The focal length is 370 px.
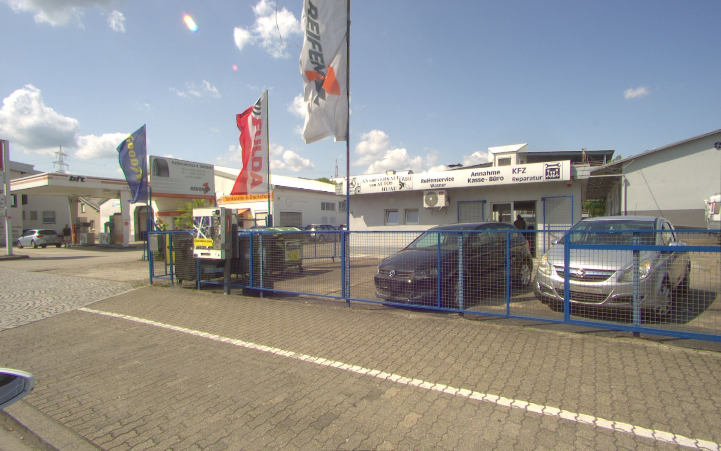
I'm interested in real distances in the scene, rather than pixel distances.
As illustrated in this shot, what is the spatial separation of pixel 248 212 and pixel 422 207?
20.2 metres

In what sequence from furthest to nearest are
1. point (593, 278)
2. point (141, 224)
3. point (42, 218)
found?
1. point (42, 218)
2. point (141, 224)
3. point (593, 278)

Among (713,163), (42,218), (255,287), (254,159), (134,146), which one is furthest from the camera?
(42,218)

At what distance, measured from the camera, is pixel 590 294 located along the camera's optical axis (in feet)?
16.9

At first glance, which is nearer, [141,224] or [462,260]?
[462,260]

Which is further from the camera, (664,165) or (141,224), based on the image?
(141,224)

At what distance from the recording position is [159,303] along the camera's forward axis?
6.98 m

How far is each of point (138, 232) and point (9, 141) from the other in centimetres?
2284

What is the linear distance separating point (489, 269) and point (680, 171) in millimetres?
29873

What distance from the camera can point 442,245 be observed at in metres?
5.39

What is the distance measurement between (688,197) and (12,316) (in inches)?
1382

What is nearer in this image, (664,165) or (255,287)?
(255,287)

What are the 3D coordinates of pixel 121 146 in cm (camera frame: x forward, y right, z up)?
(1675, -1089, 375)

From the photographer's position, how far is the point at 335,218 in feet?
123

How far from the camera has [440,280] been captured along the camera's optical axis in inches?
213

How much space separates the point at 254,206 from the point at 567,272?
29271mm

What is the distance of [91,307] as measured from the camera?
6918 mm

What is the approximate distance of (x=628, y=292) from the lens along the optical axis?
4885 mm

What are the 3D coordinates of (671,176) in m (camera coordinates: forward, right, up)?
(26.27, 22.17, 3.82)

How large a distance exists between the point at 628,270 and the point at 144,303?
26.3ft

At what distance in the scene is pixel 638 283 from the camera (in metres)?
4.23

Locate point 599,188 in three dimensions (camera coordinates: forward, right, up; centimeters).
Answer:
(4401, 2849, 503)

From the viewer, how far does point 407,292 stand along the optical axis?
6.11 m
